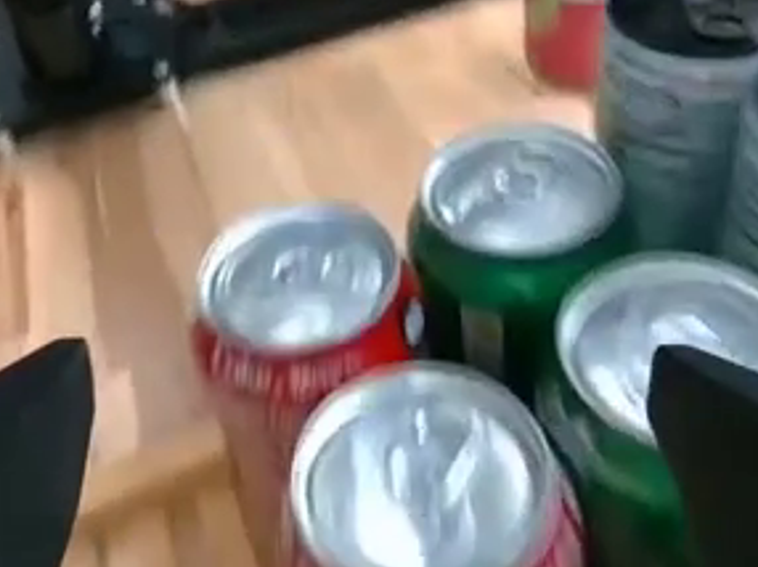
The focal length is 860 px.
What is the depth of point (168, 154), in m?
0.50
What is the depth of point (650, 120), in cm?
23.0
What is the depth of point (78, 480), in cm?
9.7
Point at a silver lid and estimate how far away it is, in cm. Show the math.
Pixel: (422, 467)
Edge pixels: (290, 487), (557, 487)
Apparent size = 557 - 290 = 267 px
Physical size ≈ 5.4 cm
Depth = focal length * physical size / apparent size = 860 * 5.4 / 267 = 17.4 cm
